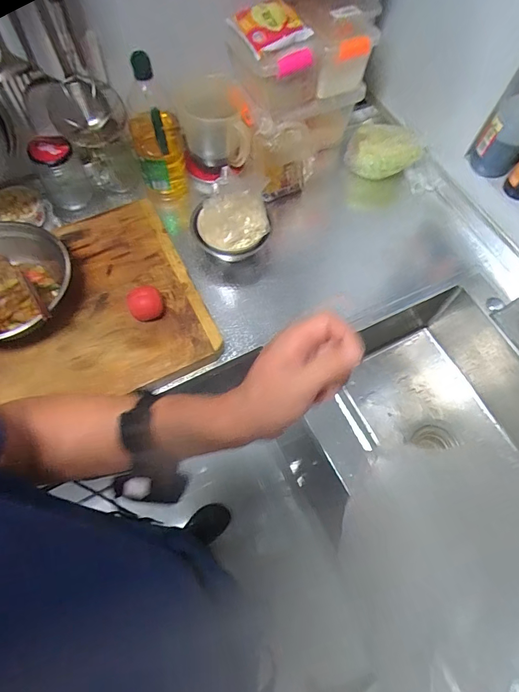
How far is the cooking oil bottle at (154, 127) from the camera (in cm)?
85.0
